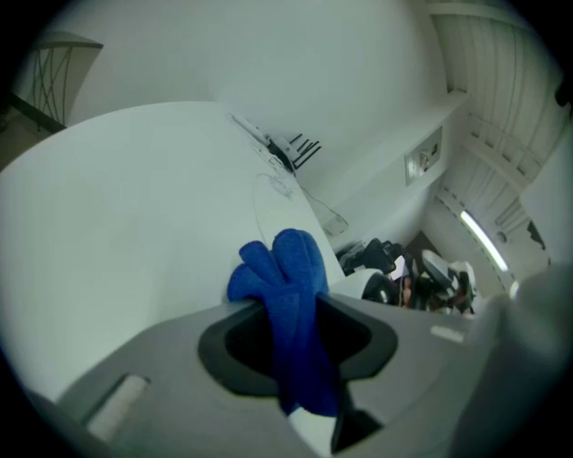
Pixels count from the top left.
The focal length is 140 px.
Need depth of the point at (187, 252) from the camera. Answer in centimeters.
approximately 10 cm
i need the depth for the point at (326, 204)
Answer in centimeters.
approximately 111 cm
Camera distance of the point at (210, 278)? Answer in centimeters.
approximately 11 cm
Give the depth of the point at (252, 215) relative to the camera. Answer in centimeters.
approximately 21 cm
